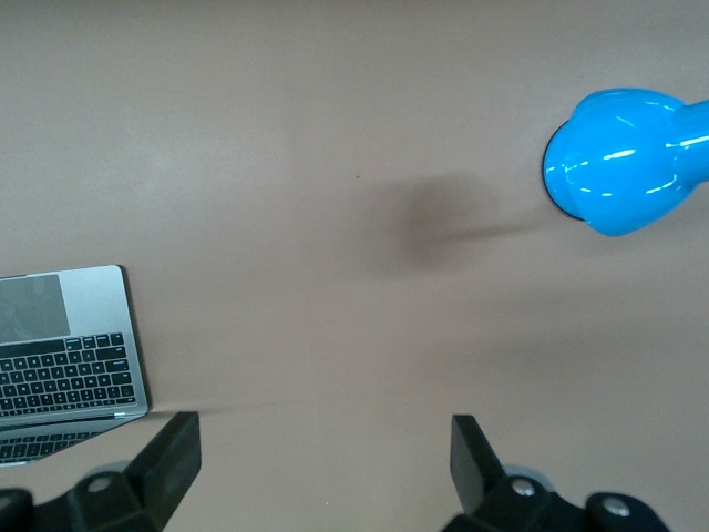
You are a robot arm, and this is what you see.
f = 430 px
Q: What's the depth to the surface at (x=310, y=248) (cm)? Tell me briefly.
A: Estimated at 57.0 cm.
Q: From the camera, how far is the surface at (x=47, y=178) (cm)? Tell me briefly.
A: It's roughly 55.9 cm from the lens.
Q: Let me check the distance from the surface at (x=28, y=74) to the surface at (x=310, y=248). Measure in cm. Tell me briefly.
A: About 42.1 cm apart.
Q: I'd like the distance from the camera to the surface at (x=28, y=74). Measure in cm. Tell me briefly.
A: Somewhere near 54.2 cm.
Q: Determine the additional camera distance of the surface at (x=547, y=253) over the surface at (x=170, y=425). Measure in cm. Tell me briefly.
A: 43.6 cm.
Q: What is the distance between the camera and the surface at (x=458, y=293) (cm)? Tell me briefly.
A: 57.8 cm or so.
